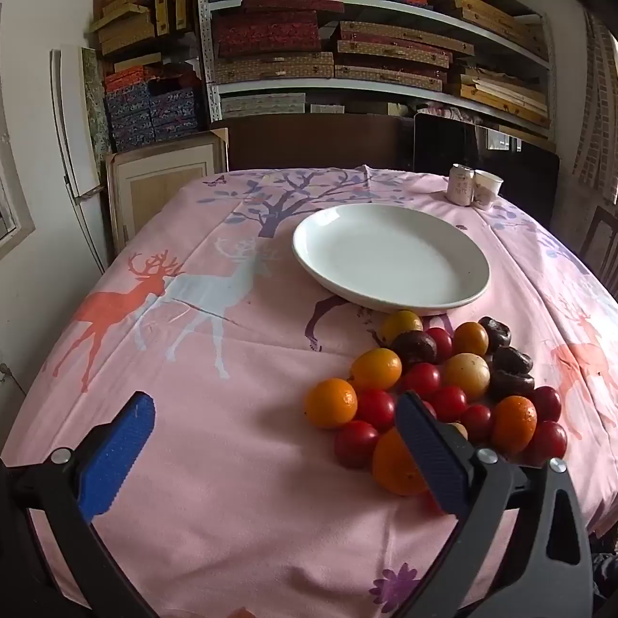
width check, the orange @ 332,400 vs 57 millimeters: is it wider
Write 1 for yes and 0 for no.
0
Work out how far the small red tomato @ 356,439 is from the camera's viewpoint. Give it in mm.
169
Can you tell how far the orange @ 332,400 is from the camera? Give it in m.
0.187
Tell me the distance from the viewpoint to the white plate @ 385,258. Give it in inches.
14.3
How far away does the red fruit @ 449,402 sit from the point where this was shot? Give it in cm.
18.1
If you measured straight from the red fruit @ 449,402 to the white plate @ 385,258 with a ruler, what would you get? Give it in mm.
229
